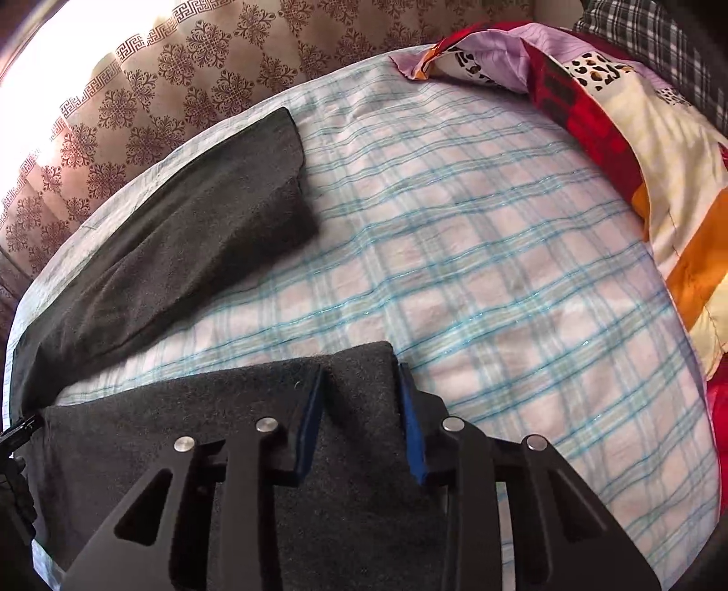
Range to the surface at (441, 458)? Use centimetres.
Approx. 6.6 cm

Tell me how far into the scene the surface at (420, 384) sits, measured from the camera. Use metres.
Approx. 0.115 m

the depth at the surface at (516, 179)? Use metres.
Approx. 0.153 m

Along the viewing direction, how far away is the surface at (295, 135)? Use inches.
Approx. 9.5 in

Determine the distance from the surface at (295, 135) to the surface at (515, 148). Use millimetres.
Approx. 203 mm

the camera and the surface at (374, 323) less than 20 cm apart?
Yes

